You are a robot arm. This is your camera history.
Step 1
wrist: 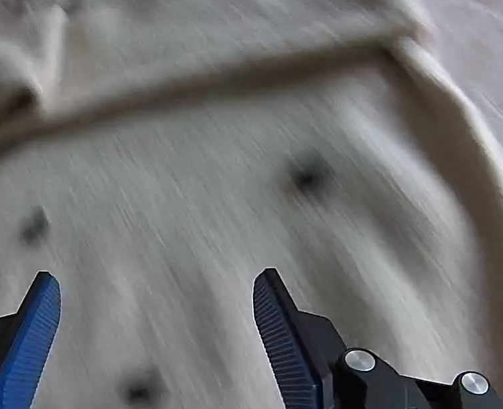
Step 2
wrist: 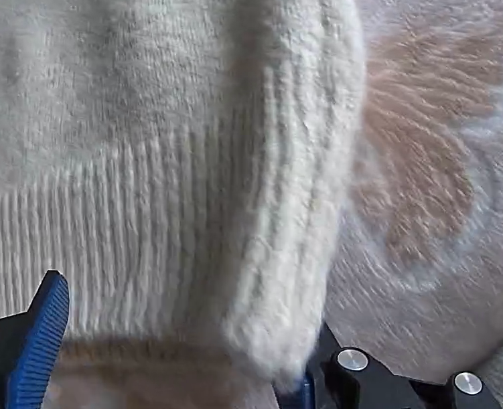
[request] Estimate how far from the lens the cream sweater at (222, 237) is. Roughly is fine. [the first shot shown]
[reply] 20 cm
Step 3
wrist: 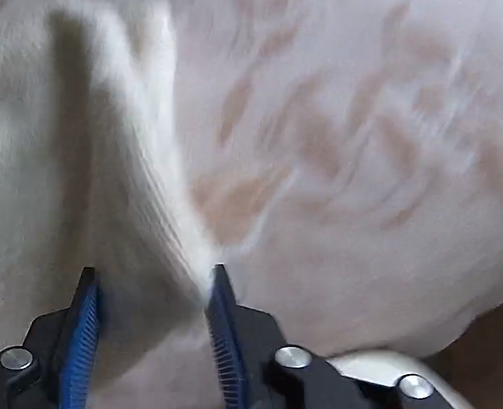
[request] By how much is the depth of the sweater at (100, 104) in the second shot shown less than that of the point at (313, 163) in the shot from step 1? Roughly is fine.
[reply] 5 cm
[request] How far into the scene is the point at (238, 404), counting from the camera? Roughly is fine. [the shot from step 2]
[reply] 13 cm
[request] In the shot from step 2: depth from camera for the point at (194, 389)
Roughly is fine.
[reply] 13 cm
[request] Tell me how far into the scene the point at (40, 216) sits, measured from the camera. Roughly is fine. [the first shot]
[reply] 23 cm
